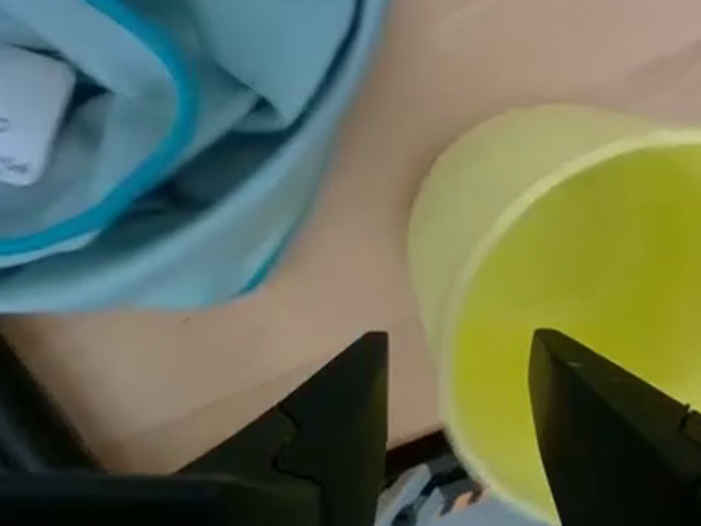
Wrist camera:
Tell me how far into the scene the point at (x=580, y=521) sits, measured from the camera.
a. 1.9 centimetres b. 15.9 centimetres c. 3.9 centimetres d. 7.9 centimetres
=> d
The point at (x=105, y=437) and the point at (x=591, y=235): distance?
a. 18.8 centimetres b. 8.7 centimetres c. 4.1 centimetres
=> a
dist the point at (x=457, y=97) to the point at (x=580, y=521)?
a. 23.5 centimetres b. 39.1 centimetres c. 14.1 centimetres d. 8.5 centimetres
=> c
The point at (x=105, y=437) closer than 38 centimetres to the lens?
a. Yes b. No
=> a
